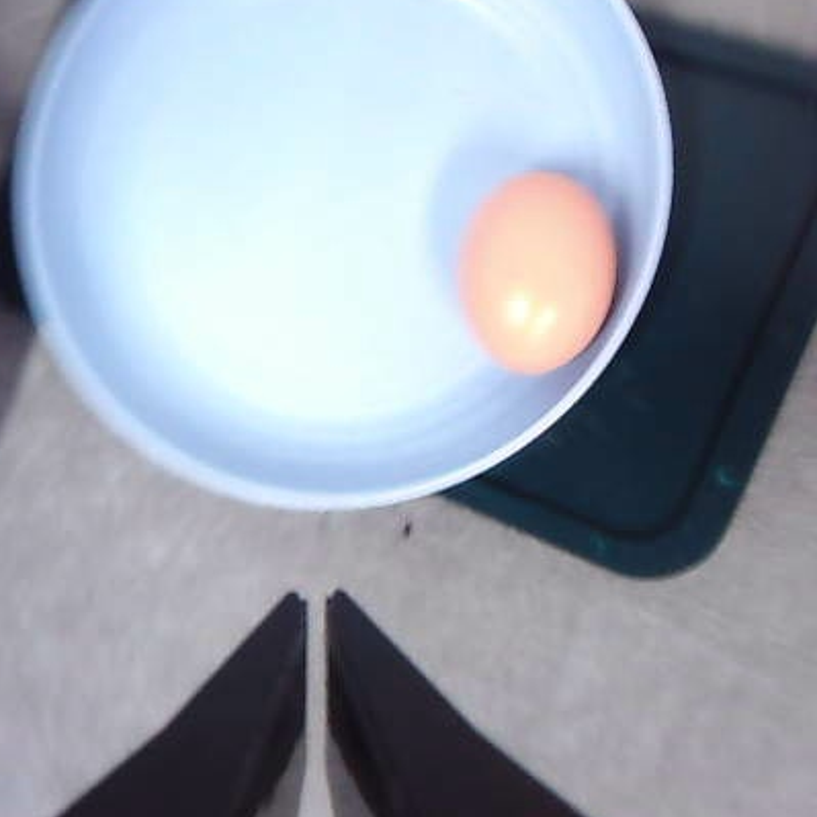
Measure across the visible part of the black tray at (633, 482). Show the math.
Physical size ≈ 16.3 cm
Edge pixels: (574, 551), (780, 51)
Size in pixels = √((780 - 574)² + (551 - 51)²) = 541 px
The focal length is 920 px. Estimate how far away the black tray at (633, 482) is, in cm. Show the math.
Depth = focal length × physical size / size in pixels = 920 × 16.3 / 541 = 27.7 cm
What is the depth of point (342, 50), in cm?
30.5
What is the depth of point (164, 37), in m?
0.309
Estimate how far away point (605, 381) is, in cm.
28.7
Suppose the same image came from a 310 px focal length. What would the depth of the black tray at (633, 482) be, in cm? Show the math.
Depth = focal length × physical size / size in pixels = 310 × 16.3 / 541 = 9.3 cm
